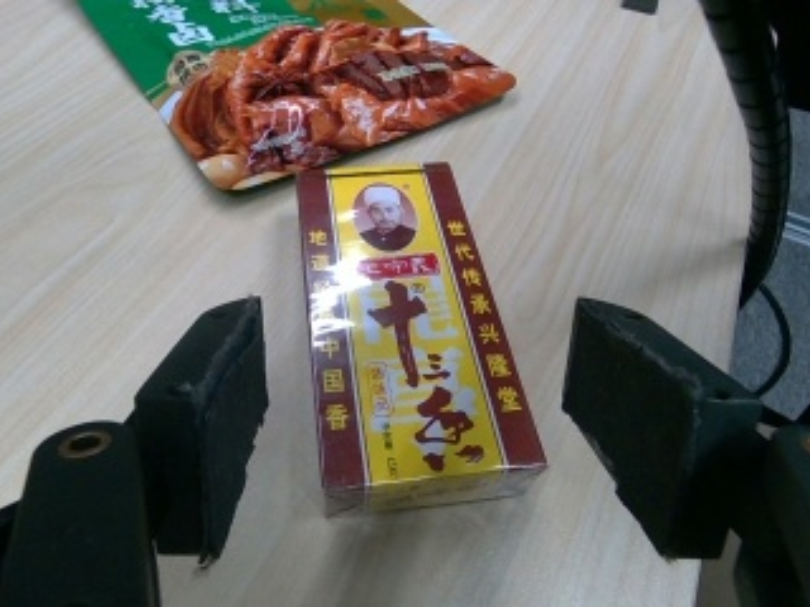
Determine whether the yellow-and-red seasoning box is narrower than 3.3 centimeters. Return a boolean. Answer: False
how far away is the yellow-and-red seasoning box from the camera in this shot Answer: 14.4 centimeters.
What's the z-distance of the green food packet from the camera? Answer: 25.7 centimeters.
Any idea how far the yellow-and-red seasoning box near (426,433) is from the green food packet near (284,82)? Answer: 18.7 centimeters.
